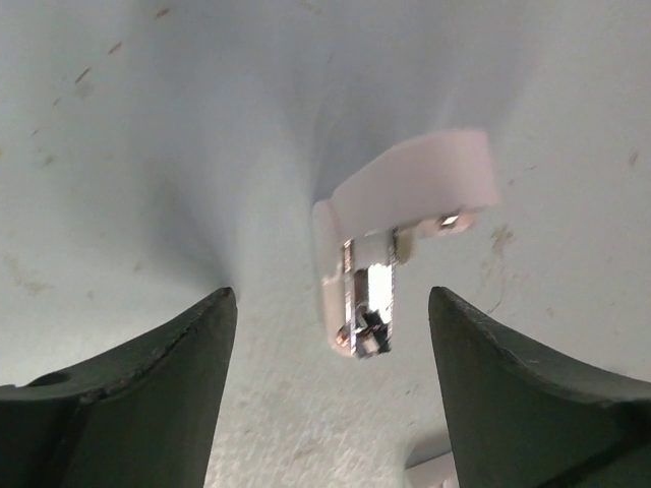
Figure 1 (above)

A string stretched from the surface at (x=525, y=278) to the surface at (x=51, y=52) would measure 18.9 cm.
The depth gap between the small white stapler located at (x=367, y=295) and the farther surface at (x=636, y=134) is 3.2 cm.
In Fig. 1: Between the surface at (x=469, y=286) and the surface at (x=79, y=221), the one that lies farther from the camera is the surface at (x=469, y=286).
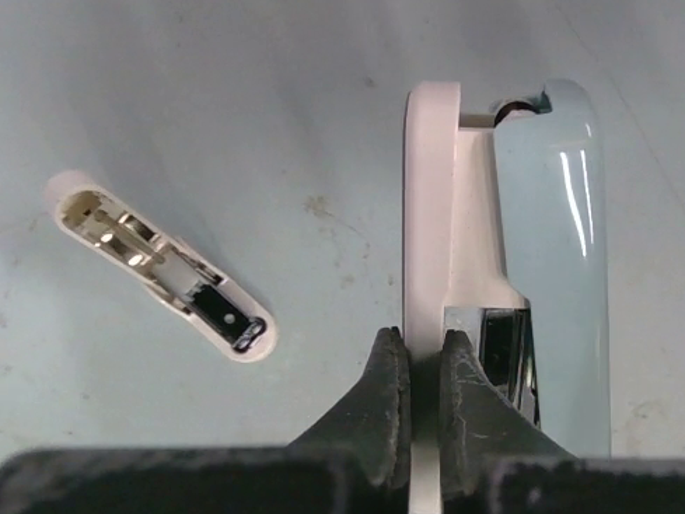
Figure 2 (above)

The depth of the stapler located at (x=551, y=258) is 11.2 cm.
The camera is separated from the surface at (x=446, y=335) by 13.3 cm.
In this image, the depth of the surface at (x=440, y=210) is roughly 11.4 cm.
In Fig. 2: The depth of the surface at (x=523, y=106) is 11.1 cm.
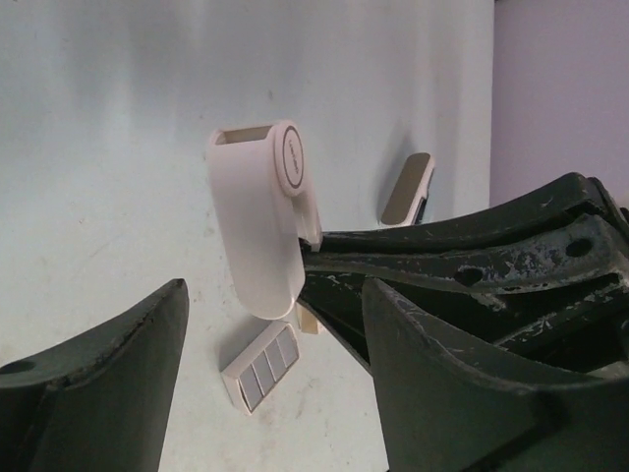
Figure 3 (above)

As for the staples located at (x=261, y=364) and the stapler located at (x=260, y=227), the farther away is the staples.
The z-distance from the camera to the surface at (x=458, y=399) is 7.2 cm.
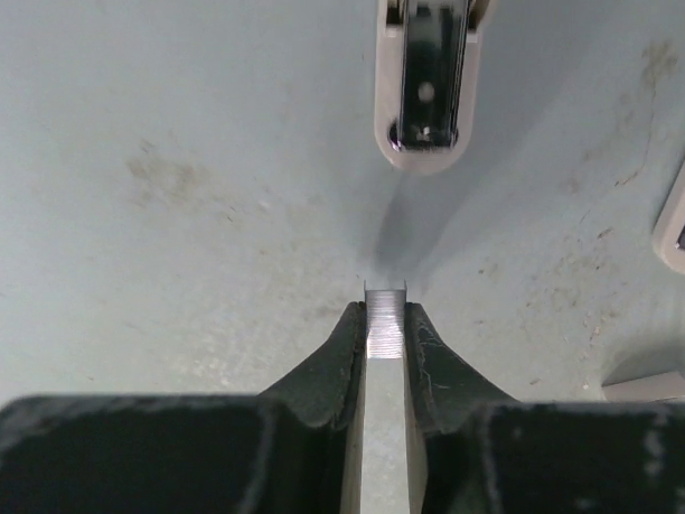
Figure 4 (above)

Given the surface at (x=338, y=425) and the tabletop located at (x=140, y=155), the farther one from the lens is the tabletop located at (x=140, y=155).
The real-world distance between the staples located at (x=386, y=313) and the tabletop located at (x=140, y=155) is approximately 8.7 cm.
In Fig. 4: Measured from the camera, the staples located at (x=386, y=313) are 14.5 cm away.
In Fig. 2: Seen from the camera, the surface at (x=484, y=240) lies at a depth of 11.5 cm.
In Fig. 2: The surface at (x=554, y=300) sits 11.5 cm from the camera.
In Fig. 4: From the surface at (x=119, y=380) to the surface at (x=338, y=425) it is 14.6 cm.
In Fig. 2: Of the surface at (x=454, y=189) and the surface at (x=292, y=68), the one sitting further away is the surface at (x=292, y=68).
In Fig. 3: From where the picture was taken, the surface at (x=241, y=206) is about 13.3 cm away.
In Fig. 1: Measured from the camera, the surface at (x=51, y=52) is 11.3 cm away.
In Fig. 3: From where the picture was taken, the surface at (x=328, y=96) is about 33.5 cm away.
